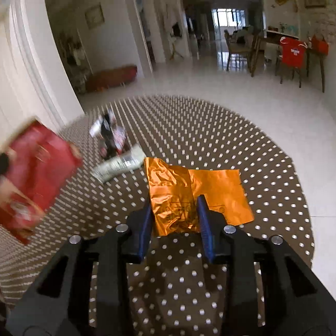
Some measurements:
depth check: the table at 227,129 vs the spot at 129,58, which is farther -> The spot at 129,58.
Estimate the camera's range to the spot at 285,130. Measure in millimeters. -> 1107 millimeters.
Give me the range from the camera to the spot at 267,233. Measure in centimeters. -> 10.7 centimeters.
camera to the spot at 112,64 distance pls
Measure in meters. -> 2.591 meters.
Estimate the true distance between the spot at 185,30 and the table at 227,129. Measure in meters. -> 4.187 meters.
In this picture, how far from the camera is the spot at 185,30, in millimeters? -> 2790 millimeters.
